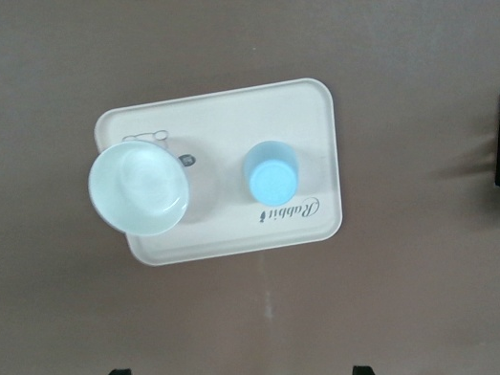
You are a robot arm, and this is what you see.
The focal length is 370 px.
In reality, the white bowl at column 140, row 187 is 12.0 cm wide.
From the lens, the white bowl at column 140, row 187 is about 49.1 cm away.
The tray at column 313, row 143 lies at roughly 49.5 cm from the camera.
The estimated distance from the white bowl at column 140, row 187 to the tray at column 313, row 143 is 23.7 cm.
